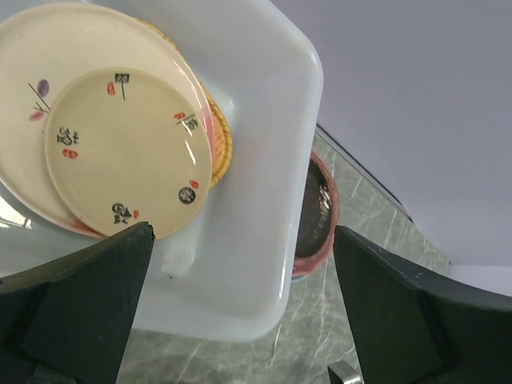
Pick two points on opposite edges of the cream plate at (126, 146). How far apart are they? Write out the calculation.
True size ≈ 14.8 cm
Edges: (45, 147), (209, 157)
Size in pixels = √((209 − 45)² + (157 − 147)²) = 164 px
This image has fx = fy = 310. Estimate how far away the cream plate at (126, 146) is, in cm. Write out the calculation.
Distance from the camera = focal length × true size ÷ size in pixels = 310 × 14.8 ÷ 164 = 28.0 cm
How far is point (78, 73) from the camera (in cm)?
26.4
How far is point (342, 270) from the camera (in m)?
0.133
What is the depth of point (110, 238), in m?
0.119
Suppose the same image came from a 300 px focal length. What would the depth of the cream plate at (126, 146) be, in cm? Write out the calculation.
Distance from the camera = focal length × true size ÷ size in pixels = 300 × 14.8 ÷ 164 = 27.1 cm
